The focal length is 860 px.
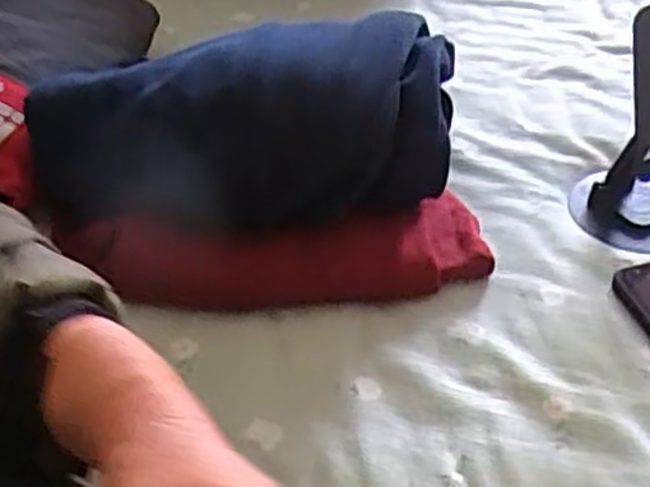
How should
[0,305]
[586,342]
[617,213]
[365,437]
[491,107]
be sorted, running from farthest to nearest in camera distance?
[491,107], [617,213], [586,342], [365,437], [0,305]

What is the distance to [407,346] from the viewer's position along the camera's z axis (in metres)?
0.528

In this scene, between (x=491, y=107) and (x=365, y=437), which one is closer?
(x=365, y=437)

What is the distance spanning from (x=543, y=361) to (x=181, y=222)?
241 millimetres

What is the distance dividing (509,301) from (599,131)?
0.218 meters

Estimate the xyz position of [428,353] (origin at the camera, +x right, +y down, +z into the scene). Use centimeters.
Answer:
(6.3, 6.7, 52.5)

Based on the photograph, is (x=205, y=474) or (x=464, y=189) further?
(x=464, y=189)

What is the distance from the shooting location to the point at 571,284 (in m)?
0.576

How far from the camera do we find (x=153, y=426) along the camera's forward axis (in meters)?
0.300

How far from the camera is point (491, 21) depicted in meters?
0.877

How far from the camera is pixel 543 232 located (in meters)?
0.620

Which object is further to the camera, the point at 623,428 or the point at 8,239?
the point at 623,428

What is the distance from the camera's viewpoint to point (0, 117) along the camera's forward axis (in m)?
0.583

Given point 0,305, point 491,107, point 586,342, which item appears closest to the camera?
point 0,305

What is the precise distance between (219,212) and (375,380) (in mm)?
148

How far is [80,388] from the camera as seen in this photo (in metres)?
0.325

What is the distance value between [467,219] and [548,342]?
0.360 feet

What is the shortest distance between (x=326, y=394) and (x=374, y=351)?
0.143 ft

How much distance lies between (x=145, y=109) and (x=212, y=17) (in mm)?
422

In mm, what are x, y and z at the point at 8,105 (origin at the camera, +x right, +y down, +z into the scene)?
(-222, -97, 593)

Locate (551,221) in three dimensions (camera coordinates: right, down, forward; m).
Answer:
(0.164, -0.016, 0.631)

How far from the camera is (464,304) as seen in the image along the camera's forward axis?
1.834 feet

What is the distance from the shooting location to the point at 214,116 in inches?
21.32
